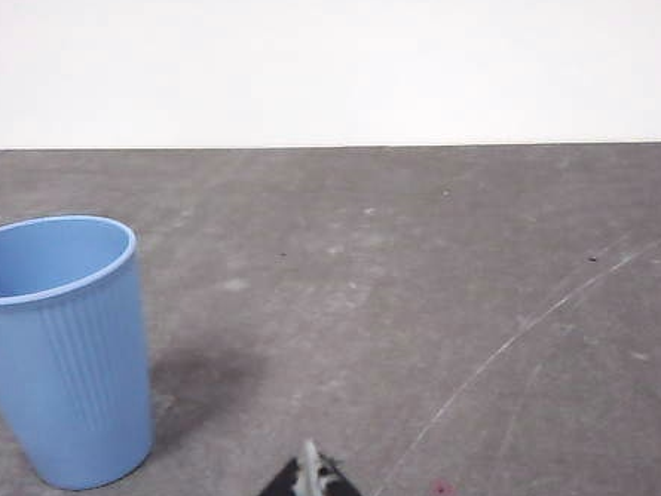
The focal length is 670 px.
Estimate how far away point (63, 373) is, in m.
0.27
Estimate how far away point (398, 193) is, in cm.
60.8
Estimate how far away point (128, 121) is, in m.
0.78
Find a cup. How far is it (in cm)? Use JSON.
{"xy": [79, 398], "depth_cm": 27.9}
